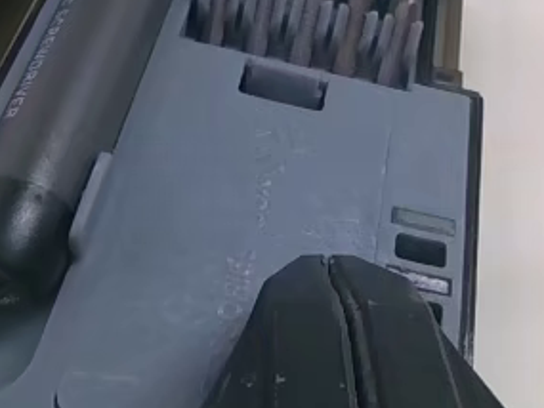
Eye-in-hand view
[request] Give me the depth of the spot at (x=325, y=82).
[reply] 4.9 inches
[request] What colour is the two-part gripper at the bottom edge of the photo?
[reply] The gripper is black.
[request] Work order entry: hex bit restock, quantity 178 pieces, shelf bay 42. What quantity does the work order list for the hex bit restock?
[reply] The work order lists 178 pieces.
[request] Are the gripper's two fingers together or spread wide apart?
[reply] The two fingers are together, with only a thin seam between them.
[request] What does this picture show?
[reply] A dark gripper is over a grey plastic case that holds a row of slim metal bits at the top and a dark cylindrical tool on the left, with a pale surface to the right.
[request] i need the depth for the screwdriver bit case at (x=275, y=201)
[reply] 4.3 inches
